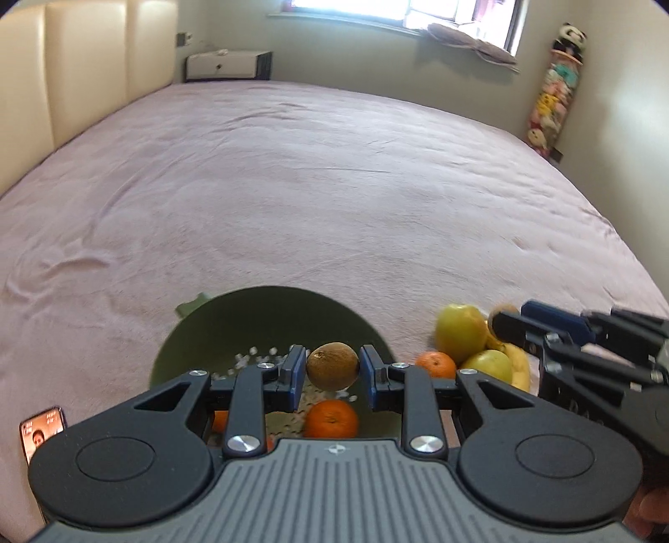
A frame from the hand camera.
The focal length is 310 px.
Does the surface at (221, 310) appear deeper in the image than the surface at (283, 390)?
yes
How much more remote from the camera is the surface at (95, 187) than the surface at (77, 366) in cm?
24.7 cm
Which has the lower depth value, the surface at (280, 156) or the surface at (300, 272)?
the surface at (300, 272)
how far away is the surface at (293, 255) from the camera in this shot
(in cm)
43.0 cm
What is the direct line distance between the surface at (283, 390) and the surface at (300, 272) in cm?
31.1 cm
